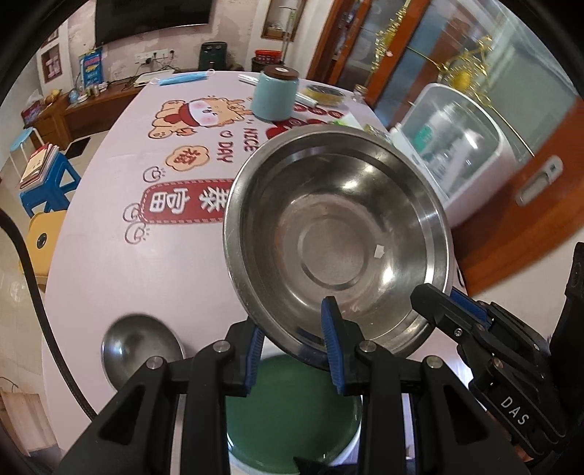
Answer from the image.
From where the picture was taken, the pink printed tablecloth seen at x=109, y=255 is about 265 mm away.
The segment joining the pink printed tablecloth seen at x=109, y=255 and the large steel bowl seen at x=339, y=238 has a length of 338 mm.
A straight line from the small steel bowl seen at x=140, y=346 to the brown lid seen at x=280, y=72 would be 569 mm long.
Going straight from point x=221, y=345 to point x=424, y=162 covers 482 mm.
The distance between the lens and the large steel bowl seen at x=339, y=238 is 144 mm.
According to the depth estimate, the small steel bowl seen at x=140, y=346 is 198 mm from the camera.
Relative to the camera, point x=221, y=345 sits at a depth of 74 mm.
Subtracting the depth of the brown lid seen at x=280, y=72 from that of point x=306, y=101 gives 173 mm.
